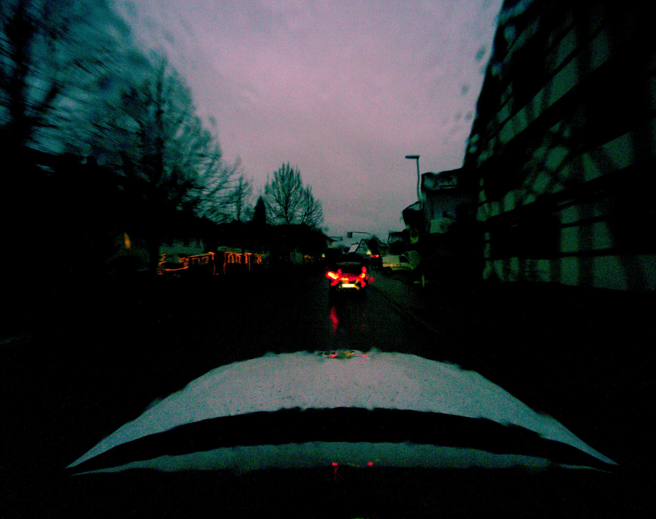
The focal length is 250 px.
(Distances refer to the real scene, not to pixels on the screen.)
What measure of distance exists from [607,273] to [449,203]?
15426 mm

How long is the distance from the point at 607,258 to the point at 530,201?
274 centimetres

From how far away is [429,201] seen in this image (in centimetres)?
1991

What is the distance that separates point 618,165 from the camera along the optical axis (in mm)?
4774

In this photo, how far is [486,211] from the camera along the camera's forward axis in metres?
9.99

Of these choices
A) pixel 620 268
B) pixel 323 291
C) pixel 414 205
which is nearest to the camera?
pixel 620 268

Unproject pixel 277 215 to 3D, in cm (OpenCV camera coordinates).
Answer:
(-584, -446, 2586)

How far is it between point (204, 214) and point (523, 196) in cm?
1377

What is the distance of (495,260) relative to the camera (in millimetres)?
9486

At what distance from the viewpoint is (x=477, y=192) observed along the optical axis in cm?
1075

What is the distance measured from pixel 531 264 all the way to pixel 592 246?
2000mm

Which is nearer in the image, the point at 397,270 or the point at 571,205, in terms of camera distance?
the point at 571,205

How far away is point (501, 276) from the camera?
29.8 feet

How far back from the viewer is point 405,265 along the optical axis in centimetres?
2458

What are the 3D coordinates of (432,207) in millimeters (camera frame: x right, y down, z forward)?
(8071, -3982, 19763)

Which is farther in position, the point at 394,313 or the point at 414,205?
the point at 414,205

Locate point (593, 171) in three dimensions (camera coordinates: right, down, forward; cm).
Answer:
(561, -183, 528)

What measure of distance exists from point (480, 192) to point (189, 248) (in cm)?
3787

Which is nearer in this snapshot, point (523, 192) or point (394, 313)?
point (394, 313)

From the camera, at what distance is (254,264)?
23.5m

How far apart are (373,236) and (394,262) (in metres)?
16.5

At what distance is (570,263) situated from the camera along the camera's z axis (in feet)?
19.7

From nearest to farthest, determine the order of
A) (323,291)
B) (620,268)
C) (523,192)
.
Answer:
(620,268) → (523,192) → (323,291)
